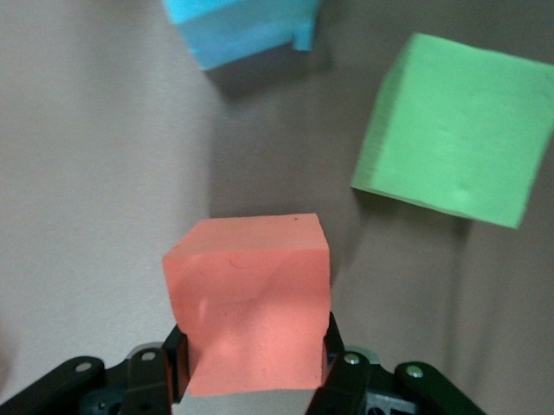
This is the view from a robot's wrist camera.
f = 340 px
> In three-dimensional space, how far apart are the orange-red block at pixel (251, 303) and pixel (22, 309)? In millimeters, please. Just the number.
153
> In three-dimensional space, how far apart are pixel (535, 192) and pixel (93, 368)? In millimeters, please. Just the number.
232
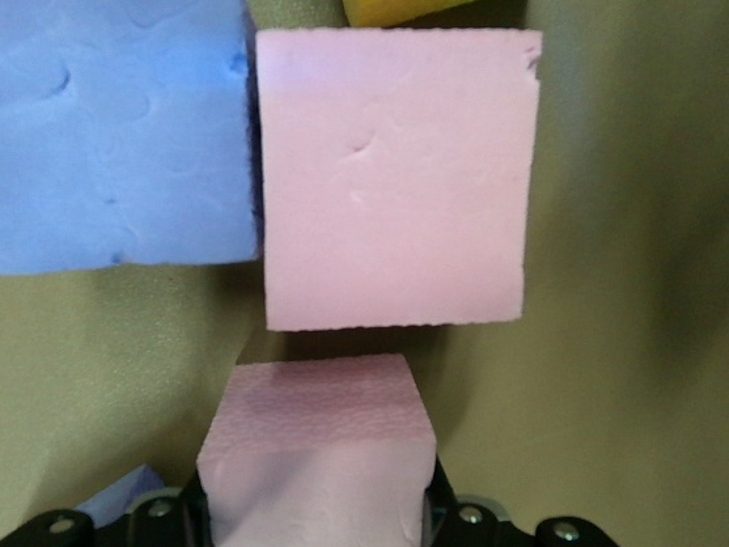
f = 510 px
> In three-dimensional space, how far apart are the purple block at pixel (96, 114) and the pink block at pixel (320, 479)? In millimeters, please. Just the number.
95
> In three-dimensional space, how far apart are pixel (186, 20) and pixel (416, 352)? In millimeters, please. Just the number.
125
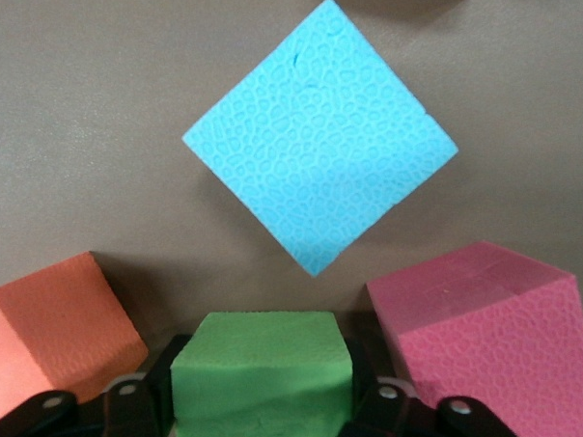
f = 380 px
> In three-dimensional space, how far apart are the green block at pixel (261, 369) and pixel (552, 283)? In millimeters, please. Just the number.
99
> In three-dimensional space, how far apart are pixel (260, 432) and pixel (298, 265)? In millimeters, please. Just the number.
74
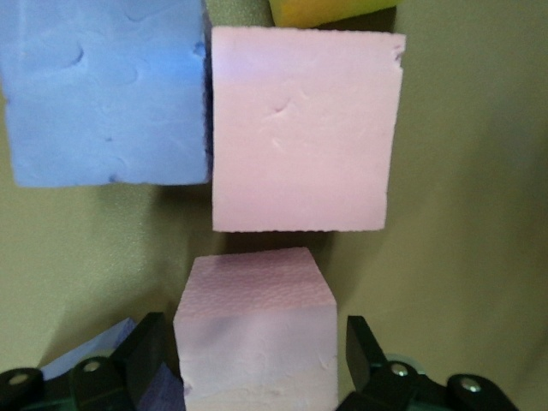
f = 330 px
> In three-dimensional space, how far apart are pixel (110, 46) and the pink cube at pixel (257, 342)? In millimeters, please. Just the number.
107
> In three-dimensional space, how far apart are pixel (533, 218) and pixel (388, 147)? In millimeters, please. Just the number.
139
